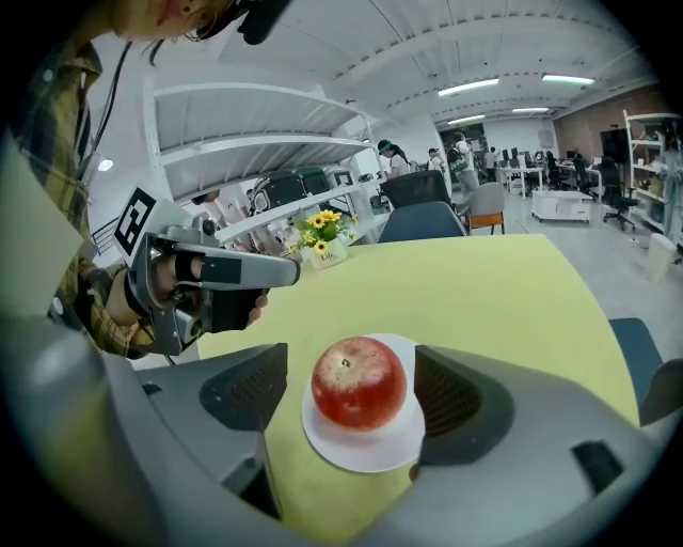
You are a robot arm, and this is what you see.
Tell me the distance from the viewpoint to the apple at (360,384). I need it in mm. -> about 95 millimetres
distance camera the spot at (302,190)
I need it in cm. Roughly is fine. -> about 101 centimetres
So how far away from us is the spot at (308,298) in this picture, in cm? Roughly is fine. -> about 38 centimetres
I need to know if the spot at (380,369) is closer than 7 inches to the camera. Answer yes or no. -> yes
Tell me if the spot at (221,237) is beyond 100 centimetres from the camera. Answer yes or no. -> no
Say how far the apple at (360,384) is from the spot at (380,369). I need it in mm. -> about 18 millimetres
